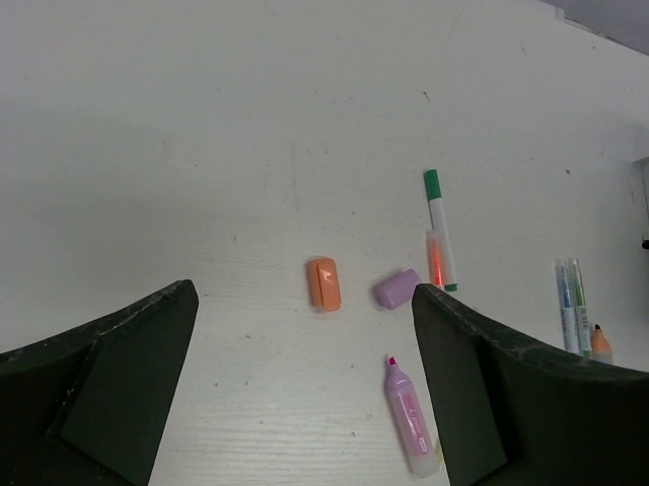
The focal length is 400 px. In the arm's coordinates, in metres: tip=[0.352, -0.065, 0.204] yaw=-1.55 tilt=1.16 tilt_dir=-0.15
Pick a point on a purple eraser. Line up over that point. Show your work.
Purple eraser: pixel (395, 290)
Going straight down, the gripper lands at: (229, 320)
Offset right in the picture ≈ 0.141 m
Offset up in the picture ≈ 0.028 m
Picture right, in the arm's axes = (cos(yaw), sin(yaw)) = (cos(-1.55), sin(-1.55)) = (0.021, -1.000)
Picture up, in the arm's axes = (-sin(yaw), cos(yaw)) = (1.000, 0.021)
Move = offset right × picture right + offset up × picture up = 0.141 × (0.021, -1.000) + 0.028 × (1.000, 0.021) = (0.031, -0.140) m
New position = tip + move = (0.352, -0.065) + (0.031, -0.140) = (0.383, -0.205) m
Length of the move = √(0.031² + (-0.140)²) = 0.143 m
Lined up before moving (within 0.02 m)? 0.143 ≥ 0.02, so no
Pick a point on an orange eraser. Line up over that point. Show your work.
Orange eraser: pixel (325, 282)
Going straight down, the gripper lands at: (229, 320)
Offset right in the picture ≈ 0.075 m
Offset up in the picture ≈ 0.031 m
Picture right, in the arm's axes = (cos(yaw), sin(yaw)) = (cos(-1.55), sin(-1.55)) = (0.021, -1.000)
Picture up, in the arm's axes = (-sin(yaw), cos(yaw)) = (1.000, 0.021)
Move = offset right × picture right + offset up × picture up = 0.075 × (0.021, -1.000) + 0.031 × (1.000, 0.021) = (0.033, -0.074) m
New position = tip + move = (0.352, -0.065) + (0.033, -0.074) = (0.385, -0.139) m
Length of the move = √(0.033² + (-0.074)²) = 0.081 m
Lined up before moving (within 0.02 m)? 0.081 ≥ 0.02, so no
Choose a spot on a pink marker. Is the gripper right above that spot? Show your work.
Pink marker: pixel (411, 415)
Going straight down, the gripper lands at: (229, 320)
Offset right in the picture ≈ 0.156 m
Offset up in the picture ≈ -0.078 m
Picture right, in the arm's axes = (cos(yaw), sin(yaw)) = (cos(-1.55), sin(-1.55)) = (0.021, -1.000)
Picture up, in the arm's axes = (-sin(yaw), cos(yaw)) = (1.000, 0.021)
Move = offset right × picture right + offset up × picture up = 0.156 × (0.021, -1.000) + (-0.078) × (1.000, 0.021) = (-0.075, -0.158) m
New position = tip + move = (0.352, -0.065) + (-0.075, -0.158) = (0.277, -0.223) m
Length of the move = √((-0.075)² + (-0.158)²) = 0.175 m
Lined up (within 0.02 m)? 0.175 ≥ 0.02, so no
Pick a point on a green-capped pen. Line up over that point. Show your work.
Green-capped pen: pixel (439, 227)
Going straight down, the gripper lands at: (229, 320)
Offset right in the picture ≈ 0.198 m
Offset up in the picture ≈ 0.095 m
Picture right, in the arm's axes = (cos(yaw), sin(yaw)) = (cos(-1.55), sin(-1.55)) = (0.021, -1.000)
Picture up, in the arm's axes = (-sin(yaw), cos(yaw)) = (1.000, 0.021)
Move = offset right × picture right + offset up × picture up = 0.198 × (0.021, -1.000) + 0.095 × (1.000, 0.021) = (0.099, -0.196) m
New position = tip + move = (0.352, -0.065) + (0.099, -0.196) = (0.451, -0.261) m
Length of the move = √(0.099² + (-0.196)²) = 0.220 m
Lined up before moving (within 0.02 m)? 0.220 ≥ 0.02, so no
